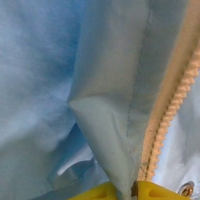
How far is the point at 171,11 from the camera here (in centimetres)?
6.7

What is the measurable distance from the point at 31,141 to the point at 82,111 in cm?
2.5

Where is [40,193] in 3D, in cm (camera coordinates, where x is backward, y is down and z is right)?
(-9.0, 3.3, -2.1)

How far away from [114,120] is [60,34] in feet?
0.105

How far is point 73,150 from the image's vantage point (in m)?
0.089

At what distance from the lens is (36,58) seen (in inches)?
3.15

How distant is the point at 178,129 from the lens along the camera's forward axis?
0.386 feet

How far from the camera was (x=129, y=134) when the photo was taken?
0.263 ft

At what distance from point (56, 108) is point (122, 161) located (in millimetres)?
29

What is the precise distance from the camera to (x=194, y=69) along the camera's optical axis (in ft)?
0.256

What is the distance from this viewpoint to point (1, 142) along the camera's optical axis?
8.0cm

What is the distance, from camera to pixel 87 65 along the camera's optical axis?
7.1 cm

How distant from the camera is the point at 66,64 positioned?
0.084 m

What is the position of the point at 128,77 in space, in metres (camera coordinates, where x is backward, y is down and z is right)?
(-0.075, -0.007, 0.009)

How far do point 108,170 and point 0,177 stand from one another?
3.5 centimetres

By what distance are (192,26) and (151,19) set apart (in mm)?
13

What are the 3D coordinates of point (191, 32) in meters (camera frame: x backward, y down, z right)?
(-0.071, -0.020, 0.027)
